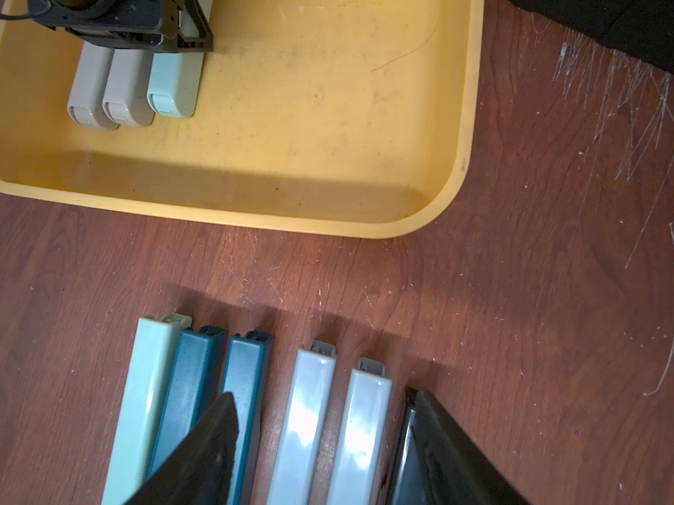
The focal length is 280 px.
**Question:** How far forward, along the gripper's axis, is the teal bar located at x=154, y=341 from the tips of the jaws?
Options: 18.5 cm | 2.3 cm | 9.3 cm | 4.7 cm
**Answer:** 9.3 cm

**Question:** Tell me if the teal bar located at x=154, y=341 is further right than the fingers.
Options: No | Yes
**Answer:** No

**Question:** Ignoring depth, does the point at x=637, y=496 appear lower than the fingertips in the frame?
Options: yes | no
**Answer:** yes

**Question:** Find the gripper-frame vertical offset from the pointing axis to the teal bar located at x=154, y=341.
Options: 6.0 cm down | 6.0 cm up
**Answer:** 6.0 cm down

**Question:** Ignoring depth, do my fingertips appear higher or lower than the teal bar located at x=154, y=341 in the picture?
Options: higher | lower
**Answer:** lower

